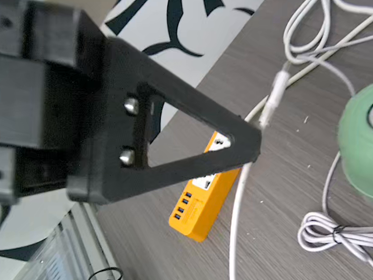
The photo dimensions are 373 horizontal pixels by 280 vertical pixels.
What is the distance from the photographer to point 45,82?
0.122 metres

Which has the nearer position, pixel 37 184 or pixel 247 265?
pixel 37 184

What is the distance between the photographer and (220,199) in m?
0.403

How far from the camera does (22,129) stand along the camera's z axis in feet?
0.392

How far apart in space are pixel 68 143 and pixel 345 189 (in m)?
0.281

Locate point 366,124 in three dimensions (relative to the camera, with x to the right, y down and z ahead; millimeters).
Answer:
(134, -12, 205)

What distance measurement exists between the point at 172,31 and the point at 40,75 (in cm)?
50.0

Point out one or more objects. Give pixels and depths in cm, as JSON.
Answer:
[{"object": "tied coil", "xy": [344, 237], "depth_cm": 25.7}]

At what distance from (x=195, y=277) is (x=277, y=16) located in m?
0.416

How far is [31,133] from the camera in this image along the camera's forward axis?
11.9cm

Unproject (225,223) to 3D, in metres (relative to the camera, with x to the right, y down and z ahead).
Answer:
(0.053, 0.105, 0.390)

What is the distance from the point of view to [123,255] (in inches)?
19.42

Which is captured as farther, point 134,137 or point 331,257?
point 331,257

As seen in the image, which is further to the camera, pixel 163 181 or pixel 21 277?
pixel 21 277

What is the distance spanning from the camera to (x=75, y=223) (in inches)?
24.51

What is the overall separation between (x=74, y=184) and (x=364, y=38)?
0.398m

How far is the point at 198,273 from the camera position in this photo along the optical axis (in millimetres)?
380

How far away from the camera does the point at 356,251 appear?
0.254 meters
